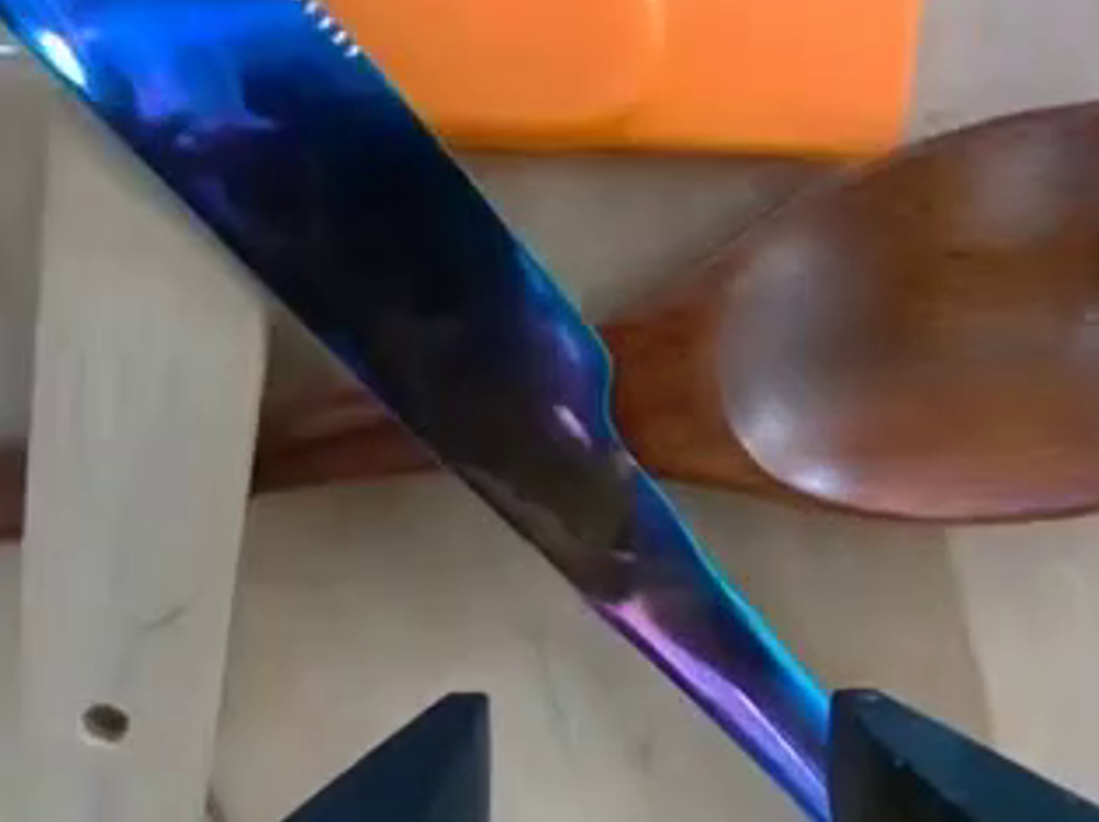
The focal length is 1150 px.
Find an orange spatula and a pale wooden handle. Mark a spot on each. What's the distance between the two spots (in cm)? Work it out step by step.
Orange spatula: at (617, 26), depth ≈ 10.7 cm
Pale wooden handle: at (124, 494), depth ≈ 12.2 cm
Difference across the image ≈ 6.8 cm
Depth difference = 12.2 - 10.7 = 1.5 cm
Straight-line distance = √(difference across the image² + depth difference²) = √(6.8² + 1.5²) = 7.0 cm
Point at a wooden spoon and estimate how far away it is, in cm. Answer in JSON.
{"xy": [1037, 302], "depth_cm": 11.1}
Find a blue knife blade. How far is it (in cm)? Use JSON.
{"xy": [407, 285], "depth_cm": 10.9}
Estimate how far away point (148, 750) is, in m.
0.13
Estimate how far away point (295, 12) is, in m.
0.10
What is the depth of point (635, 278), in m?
0.12
